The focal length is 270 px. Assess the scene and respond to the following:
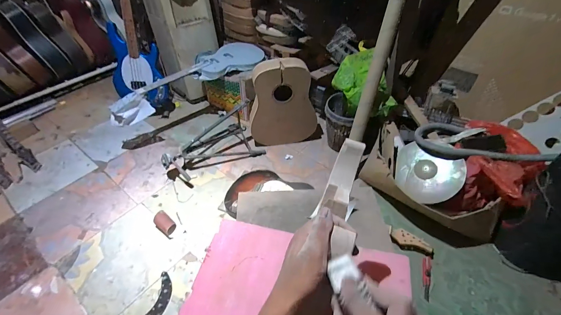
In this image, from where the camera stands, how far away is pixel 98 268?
1139 millimetres

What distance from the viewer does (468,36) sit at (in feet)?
4.450

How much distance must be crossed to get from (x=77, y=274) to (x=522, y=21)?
7.083 feet

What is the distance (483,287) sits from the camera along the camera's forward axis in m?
1.078

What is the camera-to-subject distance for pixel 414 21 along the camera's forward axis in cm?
131.8

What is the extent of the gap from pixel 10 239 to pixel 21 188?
321mm

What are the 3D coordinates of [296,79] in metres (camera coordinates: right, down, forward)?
(0.082, -0.389, 1.363)

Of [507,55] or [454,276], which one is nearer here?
[454,276]

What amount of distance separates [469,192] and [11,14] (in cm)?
264.4

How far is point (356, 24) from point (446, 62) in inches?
20.32

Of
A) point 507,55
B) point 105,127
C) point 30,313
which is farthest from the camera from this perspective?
point 105,127

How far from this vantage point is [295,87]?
139.2cm

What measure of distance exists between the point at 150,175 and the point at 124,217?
10.27 inches

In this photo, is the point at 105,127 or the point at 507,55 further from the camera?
the point at 105,127

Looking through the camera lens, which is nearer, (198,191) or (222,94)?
(198,191)

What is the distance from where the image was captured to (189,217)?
4.212 ft

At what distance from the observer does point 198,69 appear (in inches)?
62.16

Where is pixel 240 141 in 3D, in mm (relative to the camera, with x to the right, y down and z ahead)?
(-238, -98, 1624)

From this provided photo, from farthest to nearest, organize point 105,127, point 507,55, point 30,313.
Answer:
point 105,127 → point 507,55 → point 30,313

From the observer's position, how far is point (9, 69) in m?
1.693

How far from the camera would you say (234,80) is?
5.395ft

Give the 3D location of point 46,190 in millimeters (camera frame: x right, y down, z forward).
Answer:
(-1222, 173, 1426)

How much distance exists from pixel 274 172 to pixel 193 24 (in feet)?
3.401
